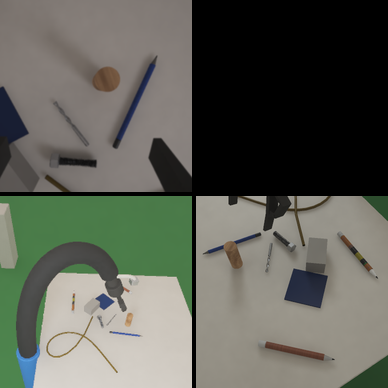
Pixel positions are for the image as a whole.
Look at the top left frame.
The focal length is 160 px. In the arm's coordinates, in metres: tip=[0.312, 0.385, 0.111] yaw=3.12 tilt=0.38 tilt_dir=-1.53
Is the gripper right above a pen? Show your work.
Pen: at (134, 104)
Where the gripper would land: (83, 113)
Offset right in the picture ≈ 0.073 m
Offset up in the picture ≈ 0.017 m
Picture right, in the arm's axes = (cos(yaw), sin(yaw)) = (cos(3.12), sin(3.12)) = (-1.000, 0.022)
Picture up, in the arm's axes = (-sin(yaw), cos(yaw)) = (-0.022, -1.000)
Move = offset right · picture right + offset up · picture up = 0.073 · (-1.000, 0.022) + 0.017 · (-0.022, -1.000) = (-0.073, -0.015) m
Target = tip + move = (0.312, 0.385) + (-0.073, -0.015) = (0.239, 0.370) m
Length of the move = √((-0.073)² + (-0.015)²) = 0.075 m
Lined up (within 0.02 m)? 0.075 ≥ 0.02, so no
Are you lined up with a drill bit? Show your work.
Drill bit: at (72, 125)
Where the gripper would land: (83, 113)
Offset right in the picture ≈ -0.016 m
Offset up in the picture ≈ -0.016 m
Picture right, in the arm's axes = (cos(yaw), sin(yaw)) = (cos(3.12), sin(3.12)) = (-1.000, 0.022)
Picture up, in the arm's axes = (-sin(yaw), cos(yaw)) = (-0.022, -1.000)
Move = offset right · picture right + offset up · picture up = -0.016 · (-1.000, 0.022) + (-0.016) · (-0.022, -1.000) = (0.016, 0.016) m
Target = tip + move = (0.312, 0.385) + (0.016, 0.016) = (0.328, 0.401) m
Length of the move = √(0.016² + 0.016²) = 0.023 m
Lined up (within 0.02 m)? 0.023 ≥ 0.02, so no
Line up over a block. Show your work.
Block: at (16, 179)
Where the gripper would land: (83, 113)
Offset right in the picture ≈ -0.084 m
Offset up in the picture ≈ -0.080 m
Picture right, in the arm's axes = (cos(yaw), sin(yaw)) = (cos(3.12), sin(3.12)) = (-1.000, 0.022)
Picture up, in the arm's axes = (-sin(yaw), cos(yaw)) = (-0.022, -1.000)
Move = offset right · picture right + offset up · picture up = -0.084 · (-1.000, 0.022) + (-0.080) · (-0.022, -1.000) = (0.086, 0.078) m
Target = tip + move = (0.312, 0.385) + (0.086, 0.078) = (0.398, 0.463) m
Length of the move = √(0.086² + 0.078²) = 0.116 m
Lined up already (within 0.02 m)? 0.116 ≥ 0.02, so no
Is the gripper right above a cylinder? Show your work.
Cylinder: at (106, 79)
Where the gripper would land: (83, 113)
Offset right in the picture ≈ 0.024 m
Offset up in the picture ≈ 0.047 m
Picture right, in the arm's axes = (cos(yaw), sin(yaw)) = (cos(3.12), sin(3.12)) = (-1.000, 0.022)
Picture up, in the arm's axes = (-sin(yaw), cos(yaw)) = (-0.022, -1.000)
Move = offset right · picture right + offset up · picture up = 0.024 · (-1.000, 0.022) + 0.047 · (-0.022, -1.000) = (-0.025, -0.046) m
Target = tip + move = (0.312, 0.385) + (-0.025, -0.046) = (0.287, 0.339) m
Length of the move = √((-0.025)² + (-0.046)²) = 0.052 m
Lined up (within 0.02 m)? 0.052 ≥ 0.02, so no
